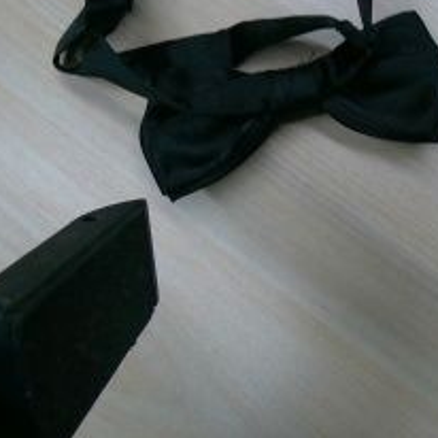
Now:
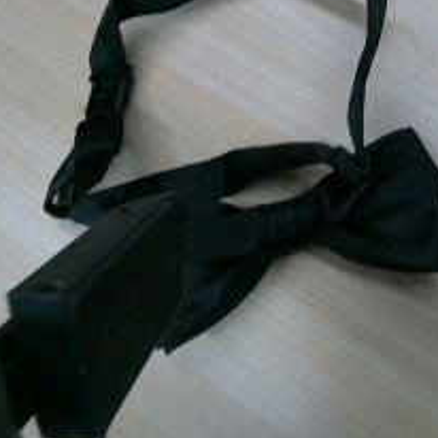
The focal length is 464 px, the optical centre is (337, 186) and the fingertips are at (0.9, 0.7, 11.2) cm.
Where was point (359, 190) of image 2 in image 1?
[364, 58]
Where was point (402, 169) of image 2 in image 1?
[405, 47]
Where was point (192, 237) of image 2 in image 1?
[199, 98]
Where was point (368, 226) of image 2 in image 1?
[369, 98]
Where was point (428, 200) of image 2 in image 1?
[427, 75]
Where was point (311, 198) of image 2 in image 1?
[317, 66]
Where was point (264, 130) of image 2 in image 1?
[272, 6]
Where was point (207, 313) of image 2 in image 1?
[210, 168]
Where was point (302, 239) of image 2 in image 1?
[307, 103]
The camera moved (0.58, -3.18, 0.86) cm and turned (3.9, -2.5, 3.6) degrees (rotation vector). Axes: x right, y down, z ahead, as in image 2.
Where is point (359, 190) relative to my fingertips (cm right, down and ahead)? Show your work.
Match in image 1: (364, 58)
Lens distortion: small
Without the rotation = (364, 58) rotated by (-3.9, 2.5, -3.6) degrees = (377, 89)
Disparity in y = 89 − 190 = -101 px
Pixels from centre = 89 − 186 = -97 px
Depth = (focal length × move down − pixels from centre × move ahead) ÷ disparity = (464 × (-3.18) − (-97) × 0.86) ÷ (-101) = (-1475.52 − (-83.42)) ÷ (-101) = -1392.1 ÷ (-101) = 13.8 cm
Right of the camera = (x − centre x) × depth ÷ focal length = (359 − 337) × 13.8 ÷ 464 = 0.7 cm
Down from the camera = (y − centre y) × depth ÷ focal length = (190 − 186) × 13.8 ÷ 464 = 0.1 cm
Offset = (right, down, depth) − fingertips = (0.7, 0.1, 13.8) − (0.9, 0.7, 11.2) = (-0.2, -0.6, 2.6) cm
If I closed now, would that point be between the fingertips? no
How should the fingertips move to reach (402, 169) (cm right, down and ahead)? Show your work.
Match in image 1: (405, 47)
Lens distortion: small
Without the rotation = (405, 47) rotated by (-3.9, 2.5, -3.6) degrees = (417, 75)
Disparity in y = 75 − 169 = -94 px
Pixels from centre = 75 − 186 = -111 px
Depth = (focal length × move down − pixels from centre × move ahead) ÷ disparity = (464 × (-3.18) − (-111) × 0.86) ÷ (-94) = (-1475.52 − (-95.46)) ÷ (-94) = -1380.06 ÷ (-94) = 14.7 cm
Right of the camera = (x − centre x) × depth ÷ focal length = (402 − 337) × 14.7 ÷ 464 = 2.1 cm
Down from the camera = (y − centre y) × depth ÷ focal length = (169 − 186) × 14.7 ÷ 464 = -0.5 cm
Offset = (right, down, depth) − fingertips = (2.1, -0.5, 14.7) − (0.9, 0.7, 11.2) = (1.2, -1.2, 3.5) cm
If I closed now, would that point be between the fingertips? no
